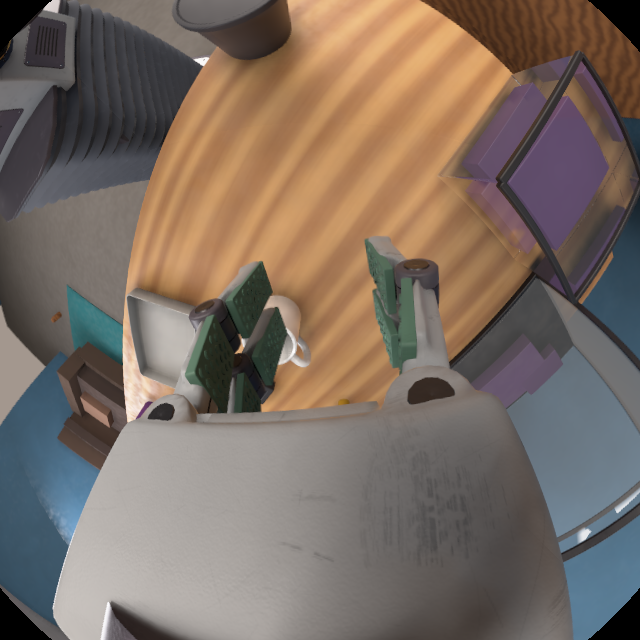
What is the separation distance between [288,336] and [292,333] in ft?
0.221

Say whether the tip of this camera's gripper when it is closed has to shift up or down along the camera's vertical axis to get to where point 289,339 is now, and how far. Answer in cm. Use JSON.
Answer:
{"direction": "down", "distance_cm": 3.6}

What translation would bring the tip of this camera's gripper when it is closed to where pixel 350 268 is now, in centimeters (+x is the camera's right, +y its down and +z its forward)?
(3.9, -5.9, 19.5)

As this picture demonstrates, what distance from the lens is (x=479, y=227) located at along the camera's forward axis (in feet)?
0.913

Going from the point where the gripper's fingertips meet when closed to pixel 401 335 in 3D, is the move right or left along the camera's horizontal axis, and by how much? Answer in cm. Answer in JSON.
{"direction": "right", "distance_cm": 1.8}

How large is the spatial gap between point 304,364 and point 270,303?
0.093 m

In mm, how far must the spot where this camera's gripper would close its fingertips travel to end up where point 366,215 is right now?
204

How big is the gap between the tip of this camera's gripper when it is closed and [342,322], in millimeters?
243

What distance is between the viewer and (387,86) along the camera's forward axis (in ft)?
0.636

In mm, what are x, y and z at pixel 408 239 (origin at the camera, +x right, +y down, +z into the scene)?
(113, -103, 298)

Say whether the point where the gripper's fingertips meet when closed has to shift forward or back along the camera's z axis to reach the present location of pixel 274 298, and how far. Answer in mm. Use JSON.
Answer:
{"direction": "forward", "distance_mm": 207}

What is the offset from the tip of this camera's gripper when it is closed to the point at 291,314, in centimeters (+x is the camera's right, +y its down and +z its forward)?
(-3.7, 0.1, 19.2)

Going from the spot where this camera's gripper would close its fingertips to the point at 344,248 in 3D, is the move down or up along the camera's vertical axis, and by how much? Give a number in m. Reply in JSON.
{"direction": "up", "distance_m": 0.082}

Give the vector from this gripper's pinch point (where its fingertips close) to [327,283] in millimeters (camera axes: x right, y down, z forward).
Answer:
(9, -41, 208)

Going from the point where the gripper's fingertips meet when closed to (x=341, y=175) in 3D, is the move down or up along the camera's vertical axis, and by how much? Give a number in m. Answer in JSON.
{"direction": "up", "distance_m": 0.161}

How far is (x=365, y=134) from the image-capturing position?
0.231 meters

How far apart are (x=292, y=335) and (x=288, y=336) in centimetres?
6.7

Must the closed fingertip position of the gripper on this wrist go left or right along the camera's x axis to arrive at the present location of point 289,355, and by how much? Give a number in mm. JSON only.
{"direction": "left", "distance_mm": 40}

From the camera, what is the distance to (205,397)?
0.203ft

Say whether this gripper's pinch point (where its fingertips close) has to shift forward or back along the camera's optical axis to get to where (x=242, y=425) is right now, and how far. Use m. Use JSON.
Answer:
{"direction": "back", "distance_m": 0.089}
